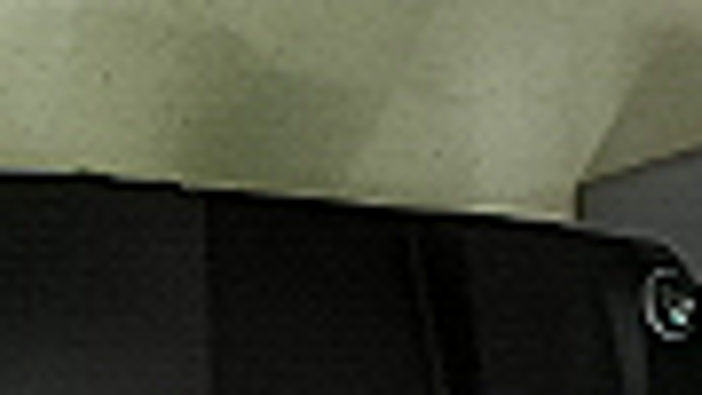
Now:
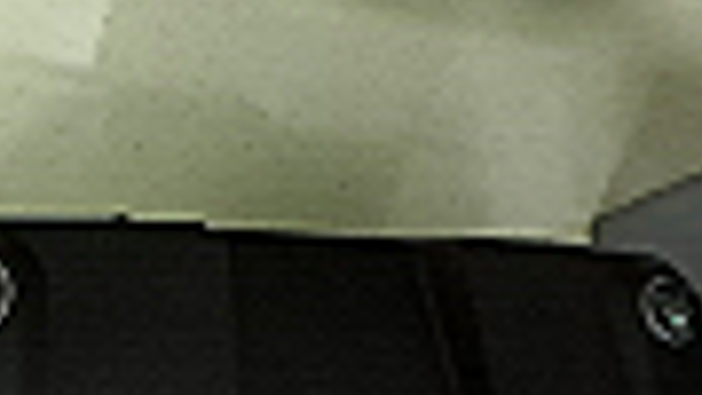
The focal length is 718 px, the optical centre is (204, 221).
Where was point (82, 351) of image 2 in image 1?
[32, 329]
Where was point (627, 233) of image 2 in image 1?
[616, 202]
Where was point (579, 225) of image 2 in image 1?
[564, 190]
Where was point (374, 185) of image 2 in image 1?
[359, 135]
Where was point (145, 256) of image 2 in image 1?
[110, 220]
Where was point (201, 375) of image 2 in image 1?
[167, 361]
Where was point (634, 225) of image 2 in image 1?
[625, 194]
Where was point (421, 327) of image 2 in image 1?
[410, 309]
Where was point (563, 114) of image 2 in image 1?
[561, 70]
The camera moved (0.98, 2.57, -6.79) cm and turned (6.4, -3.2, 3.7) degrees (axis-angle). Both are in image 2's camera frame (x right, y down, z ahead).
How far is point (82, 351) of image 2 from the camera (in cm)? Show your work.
Match in image 1: (32, 329)
Lens distortion: small
With the camera's turn undone = (32, 329) rotated by (-6.4, 3.2, -3.7) degrees = (80, 421)
Parallax in y = 421 - 351 = 70 px
Pixels from centre = 421 - 221 = 200 px
Depth = (focal length * move down - pixels from centre * move ahead) / parallax = (718 * 2.57 - 200 * (-6.79)) / 70 = (1845.26 - (-1358)) / 70 = 3203.26 / 70 = 45.8 cm
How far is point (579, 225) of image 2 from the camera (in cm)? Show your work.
Match in image 1: (564, 190)
Lens distortion: small
With the camera's turn undone = (564, 190) rotated by (-6.4, 3.2, -3.7) degrees = (615, 245)
Parallax in x = 615 - 579 = 36 px
Pixels from centre = 615 - 204 = 411 px
Depth = (focal length * move right - pixels from centre * move ahead) / parallax = (718 * 0.98 - 411 * (-6.79)) / 36 = (703.64 - (-2790.69)) / 36 = 3494.33 / 36 = 97.1 cm
